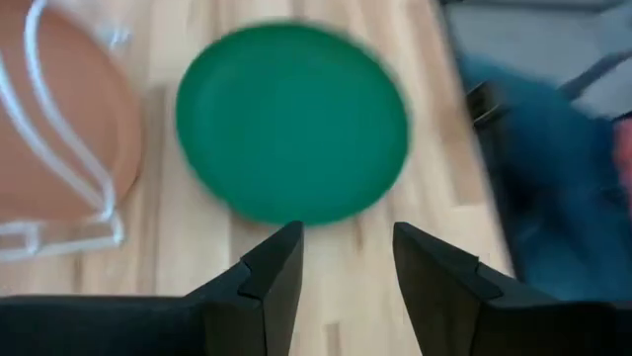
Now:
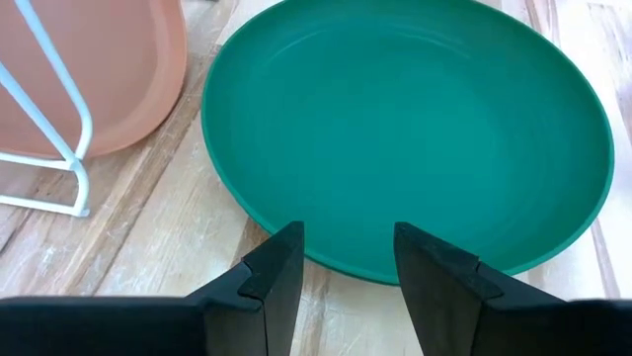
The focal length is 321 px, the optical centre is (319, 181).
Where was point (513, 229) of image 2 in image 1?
[378, 178]
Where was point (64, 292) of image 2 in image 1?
[135, 290]
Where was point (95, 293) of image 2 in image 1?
[155, 284]
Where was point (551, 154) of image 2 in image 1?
[393, 128]
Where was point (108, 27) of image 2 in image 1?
[77, 105]
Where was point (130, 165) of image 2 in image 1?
[133, 200]
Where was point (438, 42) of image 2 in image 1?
[318, 55]
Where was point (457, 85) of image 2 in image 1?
[335, 87]
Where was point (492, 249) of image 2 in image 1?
[368, 193]
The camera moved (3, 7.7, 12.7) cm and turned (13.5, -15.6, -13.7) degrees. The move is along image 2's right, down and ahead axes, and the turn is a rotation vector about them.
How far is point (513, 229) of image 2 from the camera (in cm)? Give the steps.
Match in image 1: (378, 178)
Lens distortion: small
With the camera's turn undone = (378, 178) rotated by (-13.5, 15.6, 13.7) degrees = (468, 286)
Parallax in y = 286 - 229 = 57 px
Pixels from centre = 286 - 181 = 105 px
Depth = (focal length * move down - pixels from centre * move ahead) / parallax = (321 * 7.7 - 105 * 12.7) / 57 = (2471.7 - 1333.5) / 57 = 1138.2 / 57 = 20.0 cm
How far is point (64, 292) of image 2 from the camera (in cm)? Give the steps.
Match in image 1: (135, 290)
Lens distortion: small
With the camera's turn undone = (135, 290) rotated by (-13.5, 15.6, 13.7) degrees = (198, 325)
Parallax in x = 198 - 64 = 134 px
Pixels from centre = 198 - 319 = -121 px
Depth = (focal length * move right - pixels from centre * move ahead) / parallax = (321 * 3 - (-121) * 12.7) / 134 = (963 - (-1536.7)) / 134 = 2499.7 / 134 = 18.7 cm
